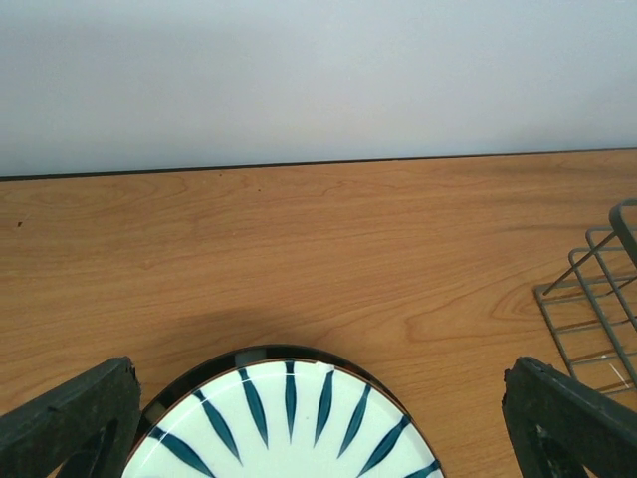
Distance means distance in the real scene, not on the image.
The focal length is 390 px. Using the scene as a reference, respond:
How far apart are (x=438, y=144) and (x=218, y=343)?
33.9 centimetres

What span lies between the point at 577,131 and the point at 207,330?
0.516m

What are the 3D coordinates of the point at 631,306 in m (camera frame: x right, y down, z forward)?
(0.338, 0.070, 0.412)

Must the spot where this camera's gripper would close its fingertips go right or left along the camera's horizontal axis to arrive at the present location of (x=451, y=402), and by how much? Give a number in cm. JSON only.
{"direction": "right", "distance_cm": 11.4}

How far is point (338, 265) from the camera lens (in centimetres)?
37.7

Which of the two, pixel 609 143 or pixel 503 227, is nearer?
pixel 503 227

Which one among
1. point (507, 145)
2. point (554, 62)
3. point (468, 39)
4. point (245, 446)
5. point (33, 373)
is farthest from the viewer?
point (507, 145)

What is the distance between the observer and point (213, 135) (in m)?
0.387

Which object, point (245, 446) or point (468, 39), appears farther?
point (468, 39)

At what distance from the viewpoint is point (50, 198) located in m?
0.359

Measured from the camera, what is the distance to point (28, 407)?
6.7 cm

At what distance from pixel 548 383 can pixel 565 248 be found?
43.4cm

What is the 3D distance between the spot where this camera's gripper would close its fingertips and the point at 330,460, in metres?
0.179

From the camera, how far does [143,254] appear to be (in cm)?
34.7

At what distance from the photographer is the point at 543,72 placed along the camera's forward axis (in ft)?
1.303

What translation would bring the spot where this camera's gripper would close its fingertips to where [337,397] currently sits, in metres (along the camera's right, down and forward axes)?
(0.014, 0.070, 0.164)

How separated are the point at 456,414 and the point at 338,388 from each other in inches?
5.07

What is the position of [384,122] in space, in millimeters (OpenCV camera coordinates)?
(75, -126, 418)

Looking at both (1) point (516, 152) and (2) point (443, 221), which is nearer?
(2) point (443, 221)

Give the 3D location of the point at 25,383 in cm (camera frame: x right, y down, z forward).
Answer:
(-21.1, 10.4, 28.0)

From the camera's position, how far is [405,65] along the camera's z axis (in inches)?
13.99

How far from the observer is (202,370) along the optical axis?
26.3 centimetres

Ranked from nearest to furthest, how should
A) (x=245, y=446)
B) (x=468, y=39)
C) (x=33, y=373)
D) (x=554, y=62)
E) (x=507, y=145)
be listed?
(x=245, y=446) → (x=33, y=373) → (x=468, y=39) → (x=554, y=62) → (x=507, y=145)

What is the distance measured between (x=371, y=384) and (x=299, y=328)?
95mm

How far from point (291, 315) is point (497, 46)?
12.21 inches

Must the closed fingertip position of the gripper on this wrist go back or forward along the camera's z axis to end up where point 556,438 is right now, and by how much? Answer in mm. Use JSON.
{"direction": "back", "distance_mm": 21}

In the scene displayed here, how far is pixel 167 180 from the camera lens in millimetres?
391
